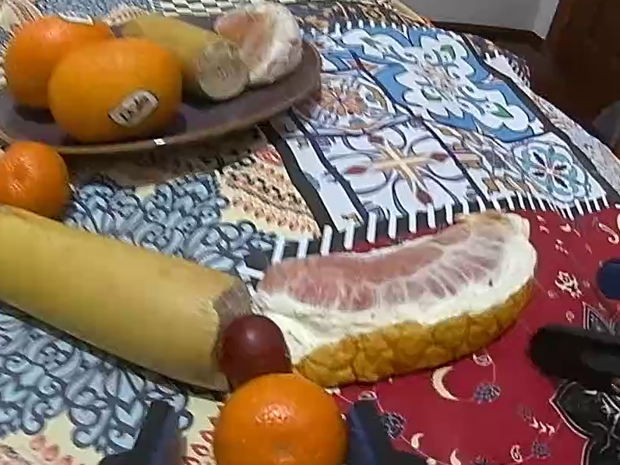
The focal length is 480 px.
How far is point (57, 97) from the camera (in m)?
0.19
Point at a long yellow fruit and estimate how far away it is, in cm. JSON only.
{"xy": [99, 290], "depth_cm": 13.6}
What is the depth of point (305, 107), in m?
0.25
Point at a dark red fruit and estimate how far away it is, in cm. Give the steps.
Location: (255, 347)
Edges: (218, 358), (284, 338)
Span in pixels = √((284 − 218)² + (358 − 338)²) = 69 px
Real span ≈ 1.9 cm
Distance from the camera = focal length × real span ÷ span in pixels = 480 × 1.9 ÷ 69 = 13.2 cm
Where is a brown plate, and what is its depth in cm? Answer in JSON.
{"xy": [255, 114], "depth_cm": 20.7}
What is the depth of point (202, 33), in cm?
23.6
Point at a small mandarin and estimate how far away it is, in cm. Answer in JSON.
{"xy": [280, 441], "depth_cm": 10.7}
